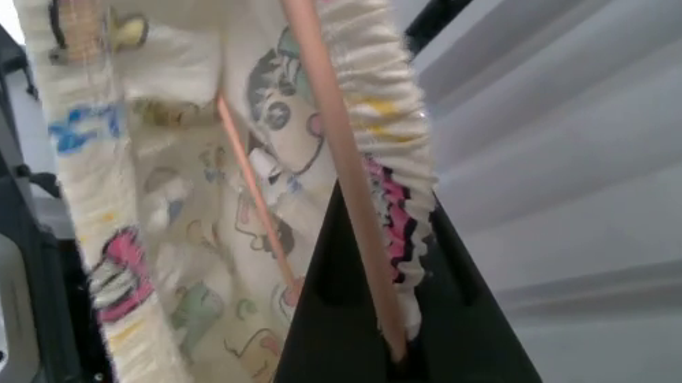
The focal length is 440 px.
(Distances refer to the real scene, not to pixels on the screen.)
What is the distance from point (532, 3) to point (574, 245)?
0.53 m

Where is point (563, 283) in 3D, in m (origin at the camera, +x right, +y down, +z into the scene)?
(0.483, 0.200, 0.955)

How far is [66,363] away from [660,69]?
941 mm

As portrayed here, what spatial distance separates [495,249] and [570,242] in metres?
0.21

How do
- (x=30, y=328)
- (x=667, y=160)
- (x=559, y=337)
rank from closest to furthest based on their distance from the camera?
1. (x=30, y=328)
2. (x=667, y=160)
3. (x=559, y=337)

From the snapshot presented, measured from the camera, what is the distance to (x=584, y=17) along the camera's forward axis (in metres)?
0.85

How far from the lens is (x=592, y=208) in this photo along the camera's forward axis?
88.6 cm

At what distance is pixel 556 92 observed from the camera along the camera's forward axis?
92.8 cm

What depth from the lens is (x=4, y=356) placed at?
29.7cm

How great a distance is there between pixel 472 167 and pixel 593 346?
492 millimetres

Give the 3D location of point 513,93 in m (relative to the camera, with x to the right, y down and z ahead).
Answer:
(0.403, -0.230, 1.023)

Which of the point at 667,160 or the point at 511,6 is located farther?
the point at 511,6

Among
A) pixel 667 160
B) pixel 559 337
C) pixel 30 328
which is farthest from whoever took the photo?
pixel 559 337

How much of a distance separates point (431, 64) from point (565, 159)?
46.6 centimetres

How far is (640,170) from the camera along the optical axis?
79.7 centimetres

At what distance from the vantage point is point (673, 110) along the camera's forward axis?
0.74m

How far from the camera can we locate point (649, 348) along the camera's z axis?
2.634 feet

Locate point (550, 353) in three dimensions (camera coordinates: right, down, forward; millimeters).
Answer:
(472, 365, 995)

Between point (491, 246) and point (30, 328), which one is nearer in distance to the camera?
point (30, 328)

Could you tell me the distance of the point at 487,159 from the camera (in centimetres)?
111.5

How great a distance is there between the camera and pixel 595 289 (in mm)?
893

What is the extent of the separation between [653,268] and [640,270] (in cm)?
2.5

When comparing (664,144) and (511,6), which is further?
(511,6)
